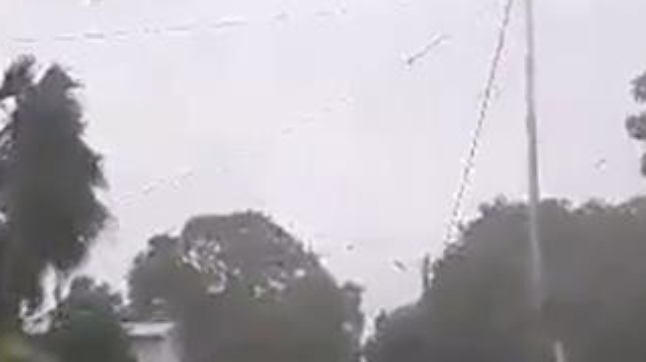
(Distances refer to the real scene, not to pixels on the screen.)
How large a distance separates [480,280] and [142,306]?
5839 millimetres

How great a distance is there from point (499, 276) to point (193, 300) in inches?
248

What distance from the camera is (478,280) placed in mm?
16994

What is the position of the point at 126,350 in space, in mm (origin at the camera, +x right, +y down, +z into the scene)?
(-2352, 2040, 20699)

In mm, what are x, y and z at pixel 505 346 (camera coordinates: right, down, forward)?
(1707, 1555, 16048)

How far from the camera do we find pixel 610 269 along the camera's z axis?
12911mm

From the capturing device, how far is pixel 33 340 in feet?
65.3

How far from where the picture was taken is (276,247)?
892 inches

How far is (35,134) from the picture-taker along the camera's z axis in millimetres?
21195

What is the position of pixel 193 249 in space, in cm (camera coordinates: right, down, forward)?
(-163, 87, 2182)

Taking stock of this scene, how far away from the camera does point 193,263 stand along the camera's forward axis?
71.8ft

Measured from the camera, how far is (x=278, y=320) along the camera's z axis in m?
22.1

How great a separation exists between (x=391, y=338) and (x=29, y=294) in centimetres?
447

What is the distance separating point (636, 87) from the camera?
13518mm

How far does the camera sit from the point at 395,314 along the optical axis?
1971 cm
